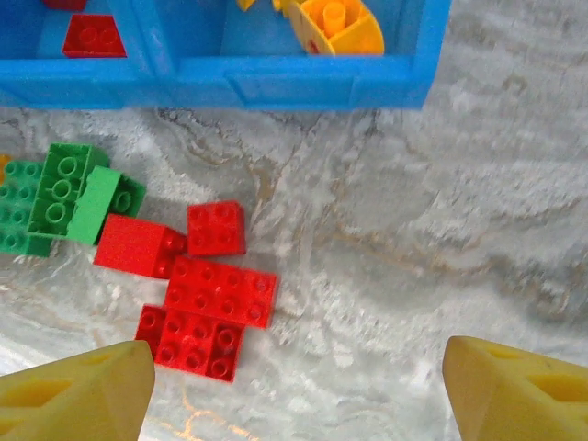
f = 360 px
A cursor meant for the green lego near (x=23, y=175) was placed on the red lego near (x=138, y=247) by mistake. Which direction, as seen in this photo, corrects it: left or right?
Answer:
left
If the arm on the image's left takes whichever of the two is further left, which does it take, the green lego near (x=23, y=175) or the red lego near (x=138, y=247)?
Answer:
the green lego
